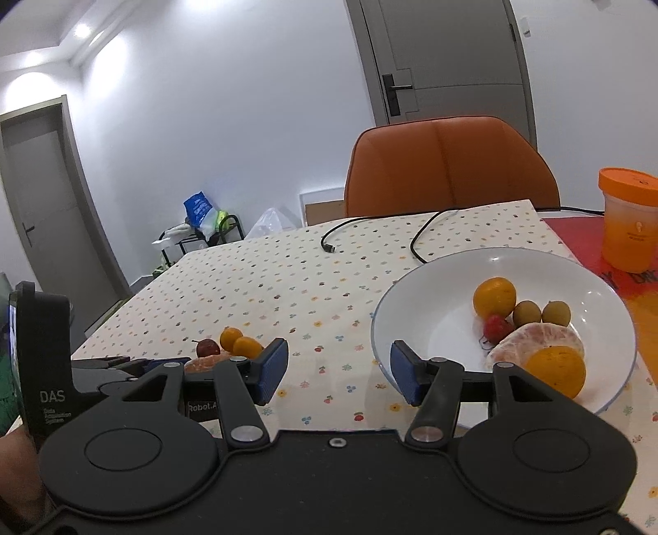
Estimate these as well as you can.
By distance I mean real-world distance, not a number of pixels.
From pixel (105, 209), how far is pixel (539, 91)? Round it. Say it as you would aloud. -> three hundred twenty-four centimetres
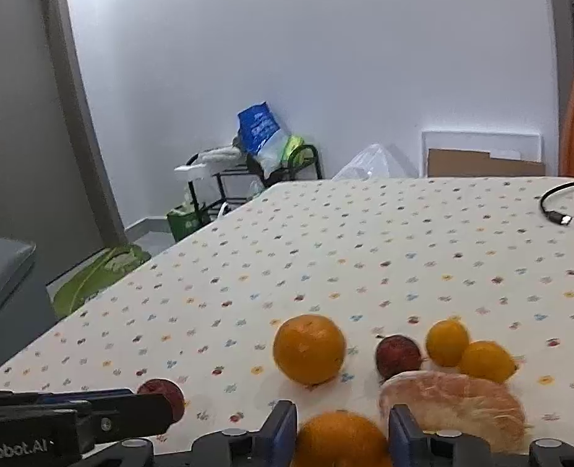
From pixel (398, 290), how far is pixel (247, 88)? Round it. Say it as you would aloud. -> one hundred ninety centimetres
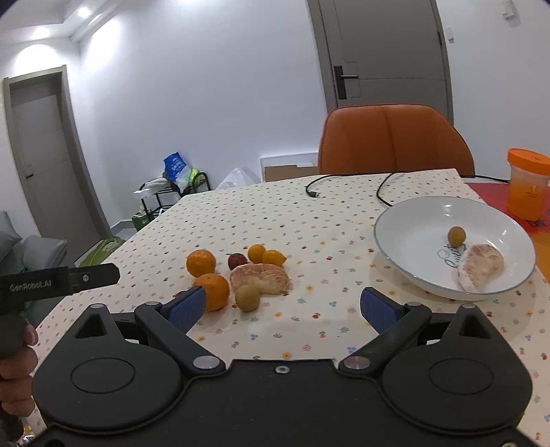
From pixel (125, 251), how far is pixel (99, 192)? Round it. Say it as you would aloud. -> two hundred forty-seven centimetres
